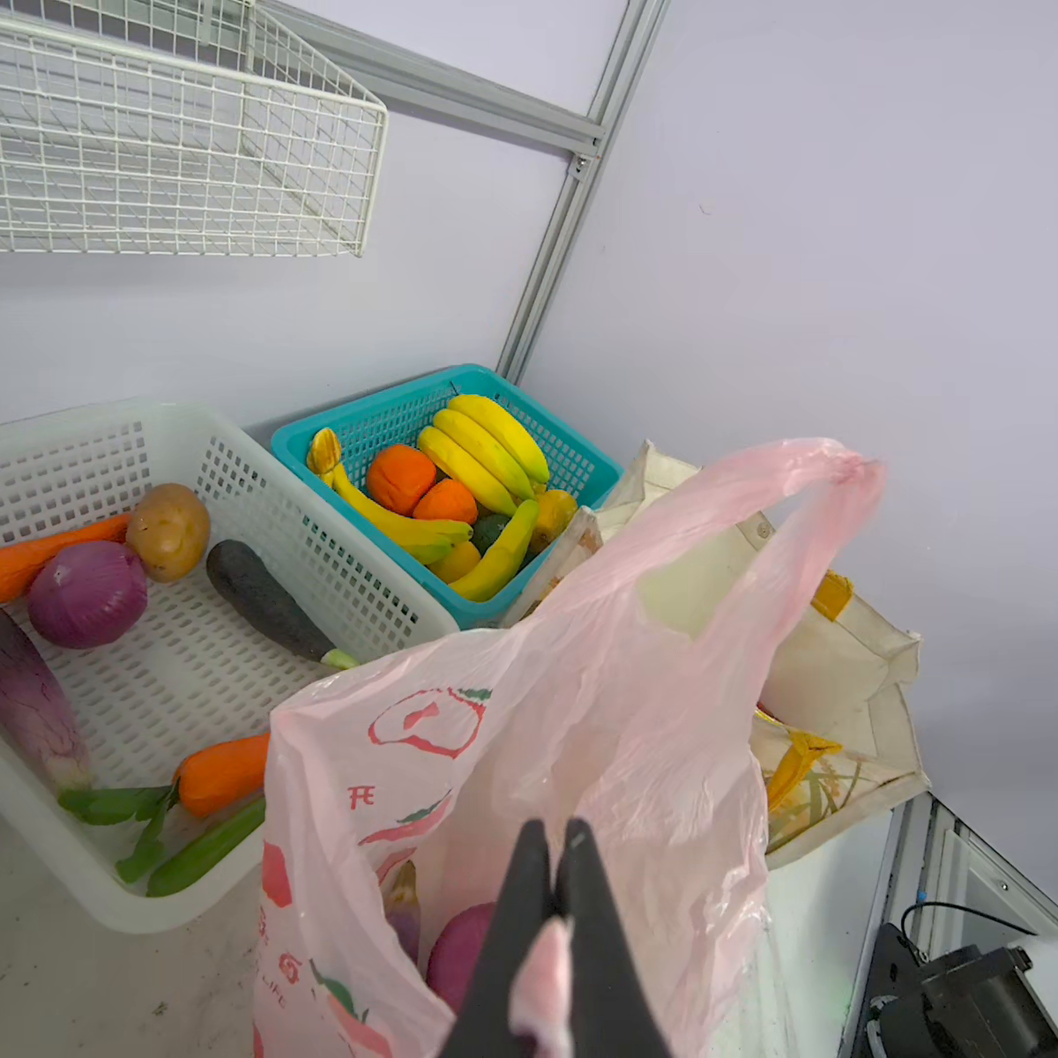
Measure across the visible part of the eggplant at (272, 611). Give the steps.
Physical span: about 12.8 cm
Edges: (213, 547), (319, 661)
Span in the image = sqrt((319 - 213)^2 + (661 - 547)^2) = 156 px
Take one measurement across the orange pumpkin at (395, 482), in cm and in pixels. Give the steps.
Physical span: about 6.7 cm
Edges: (380, 503), (419, 451)
Span in the image = sqrt((419 - 380)^2 + (503 - 451)^2) = 65 px
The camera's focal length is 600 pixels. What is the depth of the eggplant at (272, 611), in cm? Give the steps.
Depth = focal length * physical span / span in the image = 600 * 12.8 / 156 = 49.2 cm
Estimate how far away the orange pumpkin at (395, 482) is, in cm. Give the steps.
Depth = focal length * physical span / span in the image = 600 * 6.7 / 65 = 61.8 cm
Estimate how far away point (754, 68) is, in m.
0.622
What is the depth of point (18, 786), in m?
0.293
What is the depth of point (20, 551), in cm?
43.8
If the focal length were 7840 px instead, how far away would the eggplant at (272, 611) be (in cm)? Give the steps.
Depth = focal length * physical span / span in the image = 7840 * 12.8 / 156 = 643.3 cm
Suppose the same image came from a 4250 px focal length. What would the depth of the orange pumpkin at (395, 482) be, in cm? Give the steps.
Depth = focal length * physical span / span in the image = 4250 * 6.7 / 65 = 438.1 cm
